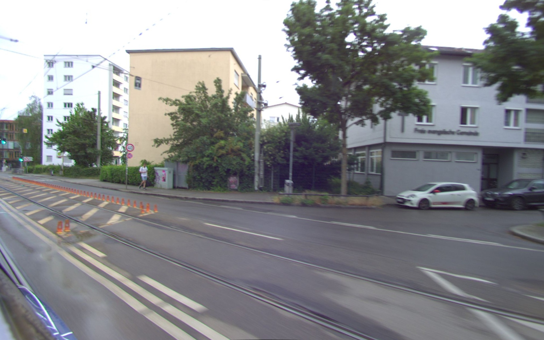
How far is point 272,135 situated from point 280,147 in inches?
39.3

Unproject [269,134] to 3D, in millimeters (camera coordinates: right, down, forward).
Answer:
(149, -2328, 19436)

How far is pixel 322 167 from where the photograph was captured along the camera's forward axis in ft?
67.7

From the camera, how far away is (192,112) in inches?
825

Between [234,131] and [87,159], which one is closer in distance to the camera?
[234,131]

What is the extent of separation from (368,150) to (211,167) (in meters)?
12.3

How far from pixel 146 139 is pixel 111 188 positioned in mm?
6845

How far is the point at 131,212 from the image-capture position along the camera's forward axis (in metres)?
10.1

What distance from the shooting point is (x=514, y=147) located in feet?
65.9

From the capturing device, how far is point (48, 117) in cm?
6026

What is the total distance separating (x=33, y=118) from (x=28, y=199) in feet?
204

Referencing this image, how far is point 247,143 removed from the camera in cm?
2045

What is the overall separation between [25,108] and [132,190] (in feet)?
208

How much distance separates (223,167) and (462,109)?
59.8 ft

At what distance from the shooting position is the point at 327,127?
2186 cm

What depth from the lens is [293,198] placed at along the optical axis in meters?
15.1

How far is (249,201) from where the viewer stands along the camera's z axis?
50.4ft

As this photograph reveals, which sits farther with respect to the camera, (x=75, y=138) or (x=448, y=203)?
(x=75, y=138)

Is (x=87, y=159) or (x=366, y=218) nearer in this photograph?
(x=366, y=218)

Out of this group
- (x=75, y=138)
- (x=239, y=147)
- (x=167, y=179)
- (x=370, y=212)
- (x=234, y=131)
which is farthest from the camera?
(x=75, y=138)

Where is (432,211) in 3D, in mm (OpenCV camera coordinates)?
(8456, 2136, 14499)

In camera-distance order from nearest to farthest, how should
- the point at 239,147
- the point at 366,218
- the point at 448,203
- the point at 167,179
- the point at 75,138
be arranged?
the point at 366,218 → the point at 448,203 → the point at 239,147 → the point at 167,179 → the point at 75,138

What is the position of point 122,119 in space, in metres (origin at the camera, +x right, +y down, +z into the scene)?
(-34.67, -11.36, 67.33)
